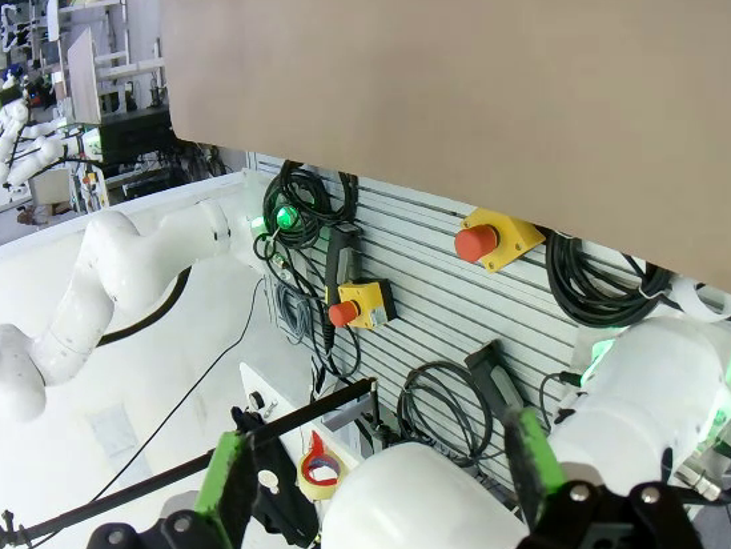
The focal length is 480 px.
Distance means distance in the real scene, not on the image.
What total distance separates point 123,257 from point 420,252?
0.500 metres

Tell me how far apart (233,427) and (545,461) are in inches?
96.12

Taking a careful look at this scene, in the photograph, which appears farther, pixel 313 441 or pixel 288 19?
pixel 313 441

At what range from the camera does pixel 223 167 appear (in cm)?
330.0

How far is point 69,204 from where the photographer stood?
3.942 meters

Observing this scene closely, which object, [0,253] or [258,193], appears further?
[0,253]

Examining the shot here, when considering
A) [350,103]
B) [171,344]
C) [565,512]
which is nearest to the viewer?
[565,512]

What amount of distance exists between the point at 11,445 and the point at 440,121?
2.124 meters

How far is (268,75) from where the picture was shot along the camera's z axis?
2.100 ft

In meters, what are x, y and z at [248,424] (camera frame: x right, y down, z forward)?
(-0.321, 0.403, 1.239)

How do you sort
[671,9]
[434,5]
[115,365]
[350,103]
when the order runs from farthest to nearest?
[115,365]
[350,103]
[434,5]
[671,9]

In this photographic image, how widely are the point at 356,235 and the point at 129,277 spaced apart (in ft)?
1.313

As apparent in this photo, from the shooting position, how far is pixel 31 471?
5.401 ft

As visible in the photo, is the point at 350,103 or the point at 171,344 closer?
the point at 350,103

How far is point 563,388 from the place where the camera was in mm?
587

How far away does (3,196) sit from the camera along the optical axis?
4596 millimetres

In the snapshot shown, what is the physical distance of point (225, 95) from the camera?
0.754m

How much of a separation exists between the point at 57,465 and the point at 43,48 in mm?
5974

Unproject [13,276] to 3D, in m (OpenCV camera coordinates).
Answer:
(-1.339, -0.012, 1.492)

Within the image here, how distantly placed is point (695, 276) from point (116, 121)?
3.007 m

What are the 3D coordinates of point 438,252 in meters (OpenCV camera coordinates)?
(0.108, -0.033, 0.707)

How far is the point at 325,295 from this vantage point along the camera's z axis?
0.933m

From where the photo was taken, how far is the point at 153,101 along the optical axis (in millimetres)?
3537
